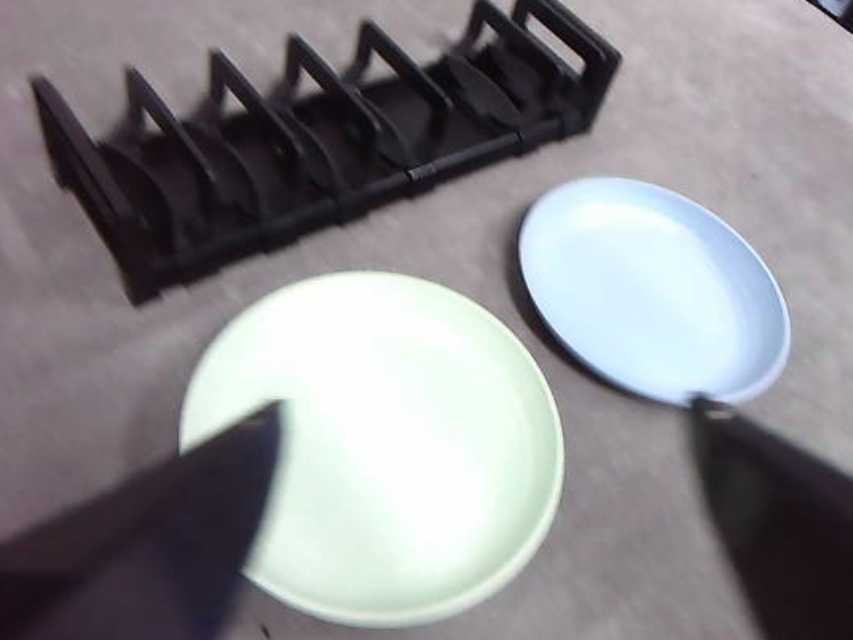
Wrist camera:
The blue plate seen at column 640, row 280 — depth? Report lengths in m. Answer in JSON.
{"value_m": 0.539}

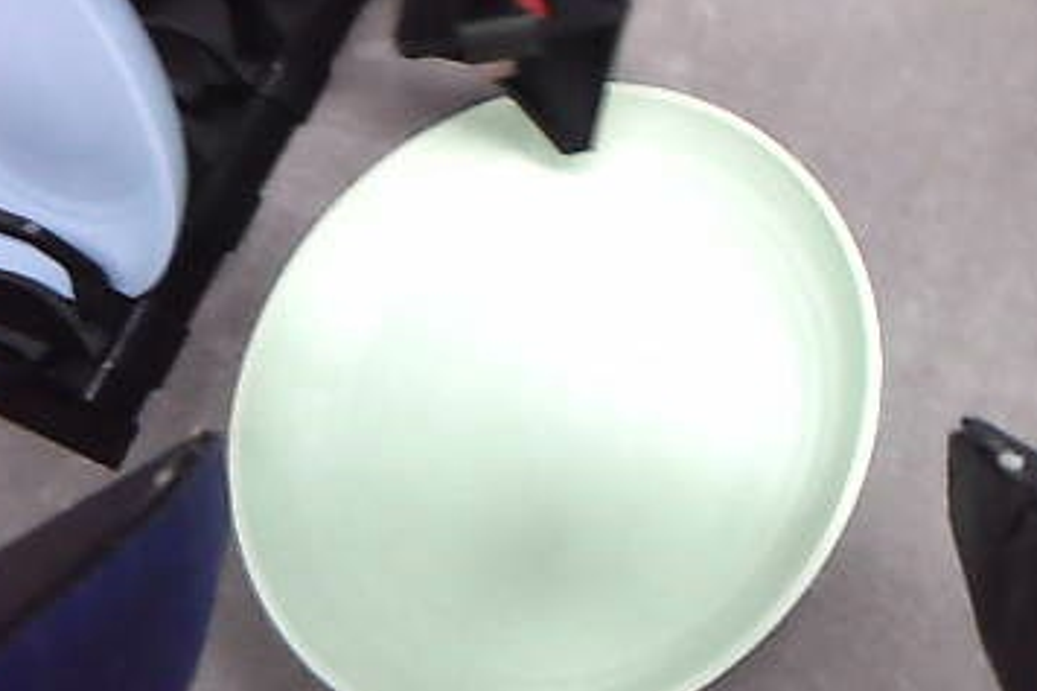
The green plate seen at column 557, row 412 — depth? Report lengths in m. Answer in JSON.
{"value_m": 0.403}

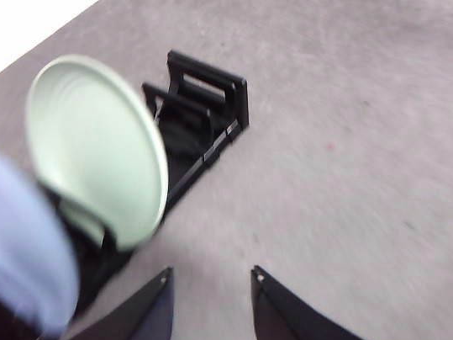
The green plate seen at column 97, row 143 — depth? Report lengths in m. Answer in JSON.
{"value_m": 0.403}

